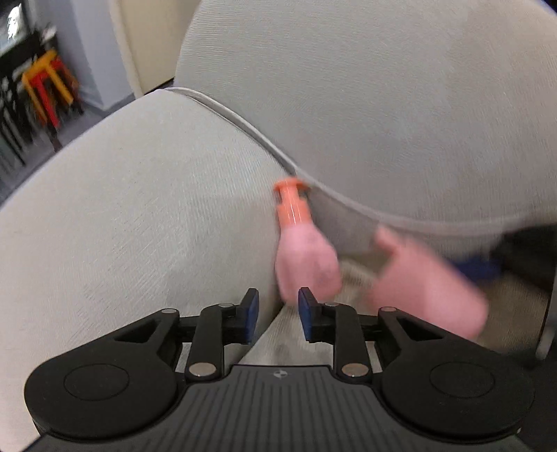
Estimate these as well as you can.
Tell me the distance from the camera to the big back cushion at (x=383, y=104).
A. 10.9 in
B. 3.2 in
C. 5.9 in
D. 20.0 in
C
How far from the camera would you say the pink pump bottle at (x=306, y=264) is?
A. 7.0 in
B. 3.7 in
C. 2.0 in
A
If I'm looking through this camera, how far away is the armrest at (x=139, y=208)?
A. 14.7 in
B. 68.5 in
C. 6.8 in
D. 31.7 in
C
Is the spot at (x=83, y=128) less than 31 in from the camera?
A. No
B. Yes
A
